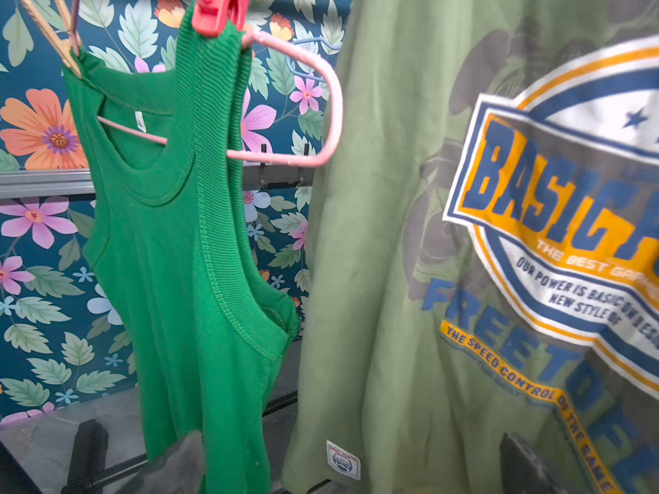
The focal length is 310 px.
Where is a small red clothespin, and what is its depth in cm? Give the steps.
Location: (204, 21)
Edge pixels: (192, 18), (245, 18)
Size in the image = 245 - 192 = 53 px
Real size ≈ 2.4 cm
Distance from the camera = focal length · real size / size in the image = 310 · 2.4 / 53 = 14.0 cm
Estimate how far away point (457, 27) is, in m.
0.16
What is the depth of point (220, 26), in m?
0.14
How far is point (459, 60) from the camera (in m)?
0.17
